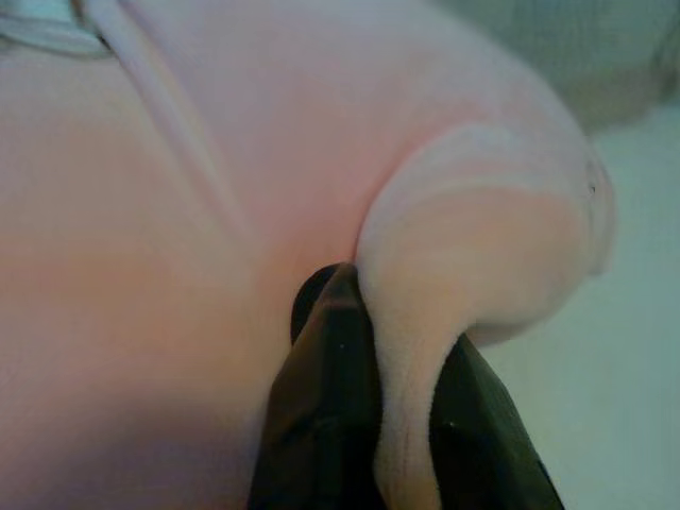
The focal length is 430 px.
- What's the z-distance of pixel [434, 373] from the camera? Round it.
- 0.06 m
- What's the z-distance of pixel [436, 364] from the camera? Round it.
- 0.06 m
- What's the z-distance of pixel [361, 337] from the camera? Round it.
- 0.06 m
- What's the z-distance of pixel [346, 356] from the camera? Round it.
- 0.06 m
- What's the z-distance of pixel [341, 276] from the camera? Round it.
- 0.08 m
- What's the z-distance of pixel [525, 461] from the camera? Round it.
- 0.06 m
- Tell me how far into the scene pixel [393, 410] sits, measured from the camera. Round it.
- 0.06 m
